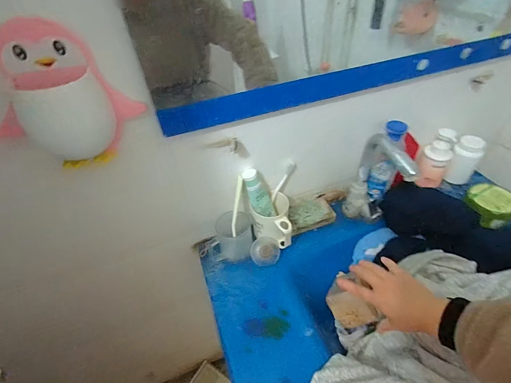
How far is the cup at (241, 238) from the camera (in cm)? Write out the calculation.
Endpoints: (232, 211), (232, 261)
Actual size ≈ 11.0 cm
Size in pixels = 261 - 211 = 50 px
Focal length ≈ 290 px
Depth = focal length * actual size / size in pixels = 290 * 11.0 / 50 = 63.8 cm
